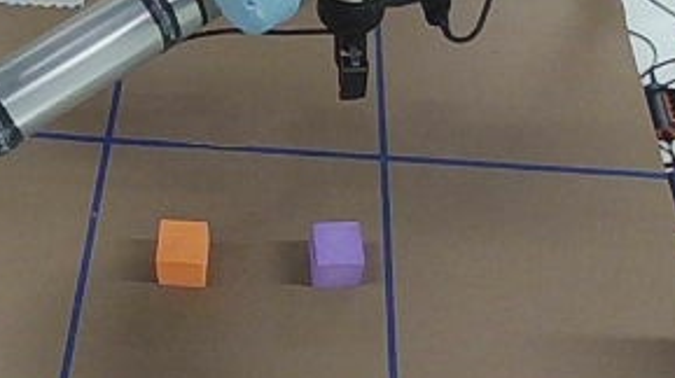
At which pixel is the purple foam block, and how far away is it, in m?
(337, 246), 1.082 m
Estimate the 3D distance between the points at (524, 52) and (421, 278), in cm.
45.2
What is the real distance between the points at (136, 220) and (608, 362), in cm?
62.4
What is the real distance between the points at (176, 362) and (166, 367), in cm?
1.3
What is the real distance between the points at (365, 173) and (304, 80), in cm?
18.6
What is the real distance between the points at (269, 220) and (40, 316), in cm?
32.6
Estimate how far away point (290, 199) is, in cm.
119.0
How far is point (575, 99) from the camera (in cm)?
130.1
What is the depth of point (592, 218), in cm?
117.9
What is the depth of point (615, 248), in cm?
114.9
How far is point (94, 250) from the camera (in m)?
1.147
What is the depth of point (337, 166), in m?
1.223
